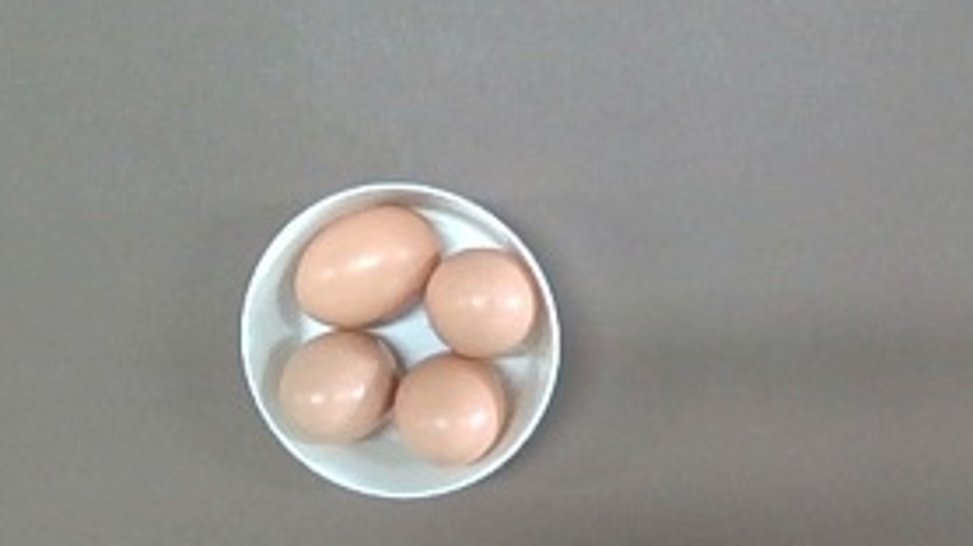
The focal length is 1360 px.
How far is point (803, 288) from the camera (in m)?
0.546
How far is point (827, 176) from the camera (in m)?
0.539
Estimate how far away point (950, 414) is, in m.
0.553
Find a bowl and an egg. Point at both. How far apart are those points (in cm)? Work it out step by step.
Bowl: pixel (274, 323), depth ~ 52.5 cm
Egg: pixel (365, 264), depth ~ 50.9 cm
Difference across the image ~ 4.5 cm
Depth difference = 52.5 - 50.9 = 1.6 cm
Distance = sqrt(difference across the image**2 + depth difference**2) = sqrt(4.5**2 + 1.6**2) = 4.8 cm
